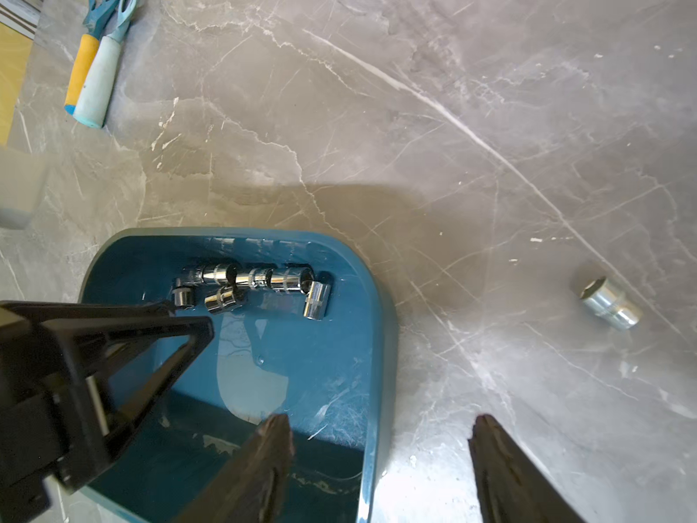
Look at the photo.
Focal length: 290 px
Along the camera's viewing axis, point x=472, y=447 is 9.7 cm out.
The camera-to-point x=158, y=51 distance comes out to 37.1 cm.
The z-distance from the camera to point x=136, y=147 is 35.9 cm.
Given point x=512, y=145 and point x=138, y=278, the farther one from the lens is point x=138, y=278.
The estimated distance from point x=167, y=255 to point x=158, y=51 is 27.2 cm.
